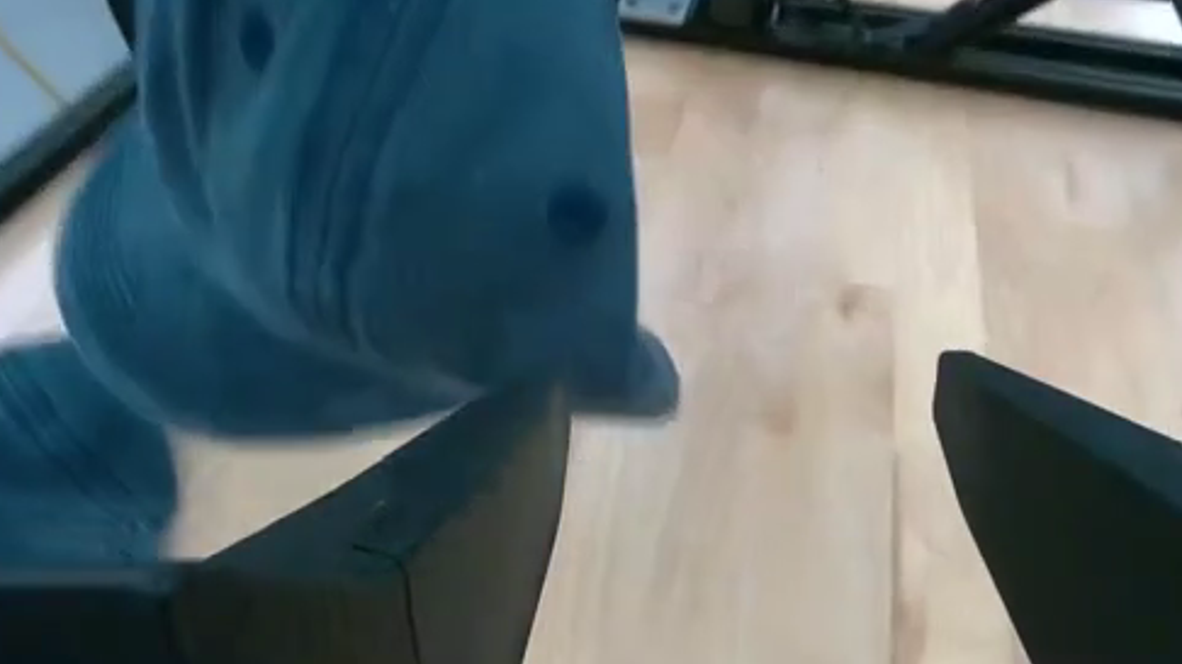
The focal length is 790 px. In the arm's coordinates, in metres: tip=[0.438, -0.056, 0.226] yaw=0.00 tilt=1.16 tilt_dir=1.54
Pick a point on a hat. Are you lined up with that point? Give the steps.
Hat: at (373, 139)
Spot straight below the gripper: below the image
Gap right in the image ≈ -0.059 m
Gap up in the image ≈ 0.035 m
Image right, in the arm's axes = (cos(yaw), sin(yaw)) = (cos(0.00), sin(0.00)) = (1.000, 0.000)
Image up, in the arm's axes = (-sin(yaw), cos(yaw)) = (0.000, 1.000)
Move = gap right × image right + gap up × image up = -0.059 × (1.000, 0.000) + 0.035 × (0.000, 1.000) = (-0.059, 0.035) m
Goal = tip + move = (0.438, -0.056) + (-0.059, 0.035) = (0.379, -0.021) m
Distance to move = √((-0.059)² + 0.035²) = 0.069 m
Lined up (within 0.02 m)? 0.069 ≥ 0.02, so no
